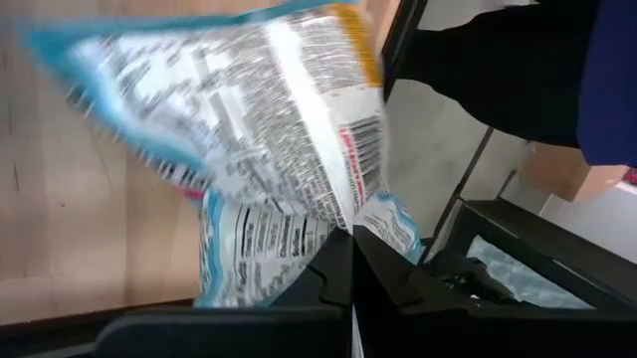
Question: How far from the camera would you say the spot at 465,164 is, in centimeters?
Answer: 182.6

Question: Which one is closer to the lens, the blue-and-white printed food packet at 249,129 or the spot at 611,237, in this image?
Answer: blue-and-white printed food packet at 249,129

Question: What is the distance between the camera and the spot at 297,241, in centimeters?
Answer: 10.2

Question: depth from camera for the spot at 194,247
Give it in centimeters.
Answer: 19.3

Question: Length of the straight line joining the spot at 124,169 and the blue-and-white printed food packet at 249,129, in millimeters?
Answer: 87

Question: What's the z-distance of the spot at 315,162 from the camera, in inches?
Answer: 4.0

